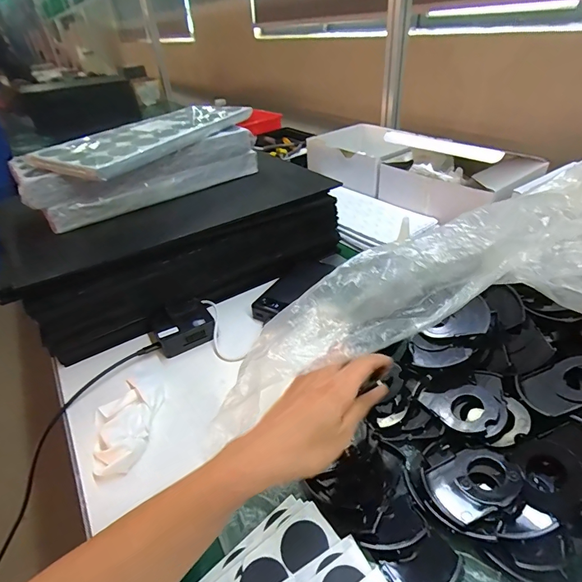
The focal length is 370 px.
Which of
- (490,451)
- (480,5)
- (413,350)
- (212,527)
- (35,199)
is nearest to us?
(212,527)

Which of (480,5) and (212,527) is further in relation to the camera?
(480,5)

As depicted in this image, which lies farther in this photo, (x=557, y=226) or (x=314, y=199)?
(x=314, y=199)

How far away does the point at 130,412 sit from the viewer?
418 mm

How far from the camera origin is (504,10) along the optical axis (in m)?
1.414

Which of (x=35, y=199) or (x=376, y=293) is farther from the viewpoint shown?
(x=35, y=199)

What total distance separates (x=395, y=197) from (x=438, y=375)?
1.544 ft

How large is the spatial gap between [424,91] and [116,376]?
1812 mm

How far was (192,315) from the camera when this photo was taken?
531 millimetres

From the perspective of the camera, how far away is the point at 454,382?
41.4cm

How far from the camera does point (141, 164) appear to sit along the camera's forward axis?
1.757 feet

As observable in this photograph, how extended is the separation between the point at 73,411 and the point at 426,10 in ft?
6.561

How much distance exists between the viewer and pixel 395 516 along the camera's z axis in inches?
12.98

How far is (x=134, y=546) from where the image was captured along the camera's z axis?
0.873 feet

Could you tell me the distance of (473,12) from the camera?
150.2 centimetres

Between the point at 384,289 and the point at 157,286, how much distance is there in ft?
1.089

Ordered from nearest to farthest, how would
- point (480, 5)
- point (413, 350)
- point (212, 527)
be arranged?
point (212, 527) → point (413, 350) → point (480, 5)

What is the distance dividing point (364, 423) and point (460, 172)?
0.500 meters

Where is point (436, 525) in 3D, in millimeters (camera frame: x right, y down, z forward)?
(125, 202, 322)

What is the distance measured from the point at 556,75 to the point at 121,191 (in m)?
1.653

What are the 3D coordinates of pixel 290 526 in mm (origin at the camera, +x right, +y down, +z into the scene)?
(-1, 207, 329)

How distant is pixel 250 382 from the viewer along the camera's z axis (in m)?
0.336

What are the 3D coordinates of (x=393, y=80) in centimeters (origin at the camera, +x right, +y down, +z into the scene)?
(26.7, -54.6, 96.8)
